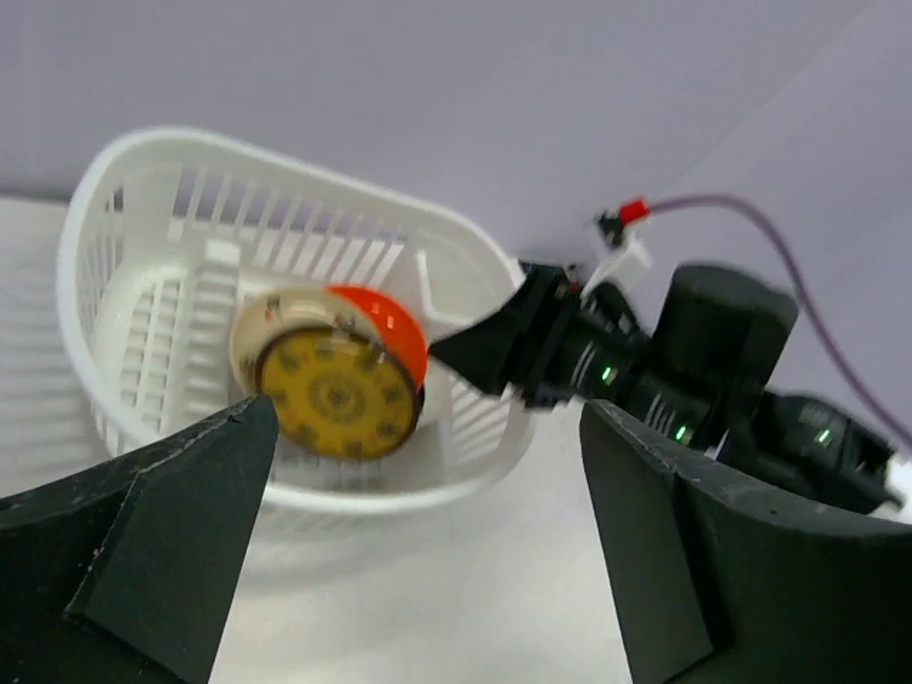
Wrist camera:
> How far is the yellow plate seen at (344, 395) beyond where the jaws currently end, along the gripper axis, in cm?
19.2
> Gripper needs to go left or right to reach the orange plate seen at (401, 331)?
left
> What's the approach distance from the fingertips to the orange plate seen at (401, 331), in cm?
28.9
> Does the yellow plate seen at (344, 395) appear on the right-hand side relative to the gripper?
No.
